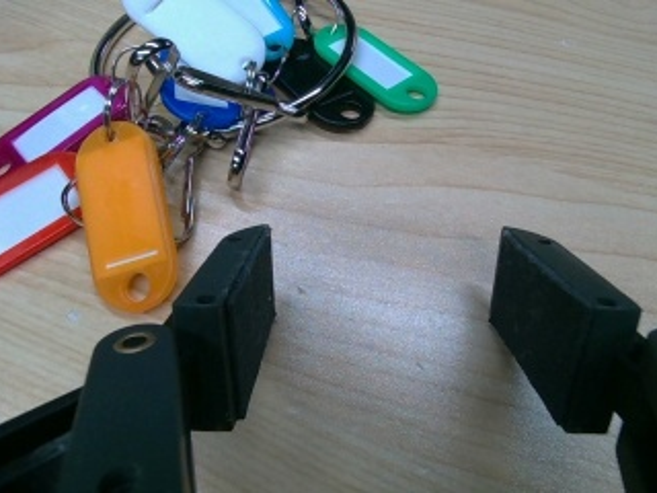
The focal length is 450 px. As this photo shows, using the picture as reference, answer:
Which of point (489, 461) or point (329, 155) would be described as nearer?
point (489, 461)

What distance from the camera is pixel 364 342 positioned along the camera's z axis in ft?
0.350

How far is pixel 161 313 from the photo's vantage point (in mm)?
112

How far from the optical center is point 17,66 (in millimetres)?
156

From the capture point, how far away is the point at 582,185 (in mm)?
127

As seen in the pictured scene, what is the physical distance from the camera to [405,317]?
0.359 feet

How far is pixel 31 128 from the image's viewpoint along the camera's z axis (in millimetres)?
135

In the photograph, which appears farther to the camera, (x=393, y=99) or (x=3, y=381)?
(x=393, y=99)

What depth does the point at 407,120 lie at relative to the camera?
0.459 ft

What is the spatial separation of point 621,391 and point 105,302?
0.111 meters

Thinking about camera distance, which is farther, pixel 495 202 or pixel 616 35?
pixel 616 35

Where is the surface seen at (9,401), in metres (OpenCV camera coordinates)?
(-0.072, 0.035, 0.103)

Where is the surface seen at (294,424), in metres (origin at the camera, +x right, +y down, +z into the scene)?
(-0.007, 0.039, 0.098)

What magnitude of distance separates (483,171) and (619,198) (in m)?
0.039

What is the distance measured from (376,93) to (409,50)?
2.8cm

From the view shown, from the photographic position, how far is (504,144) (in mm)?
135

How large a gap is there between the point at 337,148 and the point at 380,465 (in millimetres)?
87

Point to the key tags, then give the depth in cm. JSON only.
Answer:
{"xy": [130, 206], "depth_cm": 11.0}
